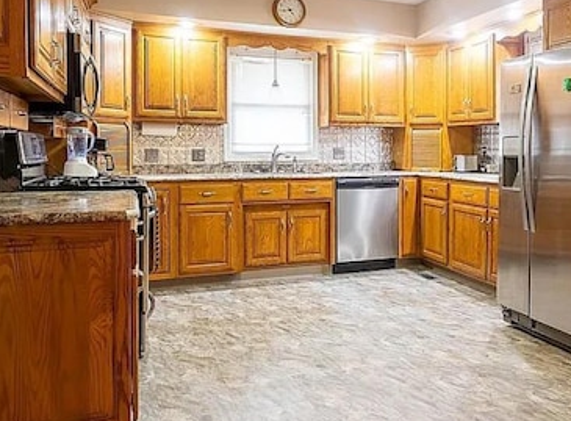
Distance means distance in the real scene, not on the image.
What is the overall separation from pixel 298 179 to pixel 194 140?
1.11 m

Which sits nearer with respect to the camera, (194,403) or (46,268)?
(46,268)

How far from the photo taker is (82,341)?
87.9 inches

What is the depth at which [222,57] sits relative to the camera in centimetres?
525

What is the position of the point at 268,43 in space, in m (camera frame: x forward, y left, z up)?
(5.49, 0.16, 1.61)

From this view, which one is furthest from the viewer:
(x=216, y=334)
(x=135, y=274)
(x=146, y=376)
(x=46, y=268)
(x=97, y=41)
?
(x=97, y=41)

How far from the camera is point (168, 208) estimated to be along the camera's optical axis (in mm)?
4891

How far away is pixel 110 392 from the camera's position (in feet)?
7.47

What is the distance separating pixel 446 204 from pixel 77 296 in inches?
141

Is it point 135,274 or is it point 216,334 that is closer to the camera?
point 135,274

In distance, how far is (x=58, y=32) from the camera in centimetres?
291

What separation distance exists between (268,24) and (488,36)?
1975 millimetres

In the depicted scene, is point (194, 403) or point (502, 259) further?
point (502, 259)

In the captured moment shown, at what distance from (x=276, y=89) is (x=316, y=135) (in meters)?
0.61

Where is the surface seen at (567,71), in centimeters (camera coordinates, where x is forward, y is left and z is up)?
(302, -158, 78)

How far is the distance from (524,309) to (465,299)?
3.21ft

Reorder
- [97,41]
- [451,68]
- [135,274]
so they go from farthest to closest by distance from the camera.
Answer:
1. [451,68]
2. [97,41]
3. [135,274]

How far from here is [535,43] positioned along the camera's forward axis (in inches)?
185

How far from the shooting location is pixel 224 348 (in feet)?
11.6

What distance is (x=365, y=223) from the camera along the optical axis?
5.36 meters

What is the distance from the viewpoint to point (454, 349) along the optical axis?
11.0ft

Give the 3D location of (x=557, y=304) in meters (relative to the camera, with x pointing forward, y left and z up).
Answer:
(3.20, -1.56, -0.54)

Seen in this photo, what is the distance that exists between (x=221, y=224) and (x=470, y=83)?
8.49 ft
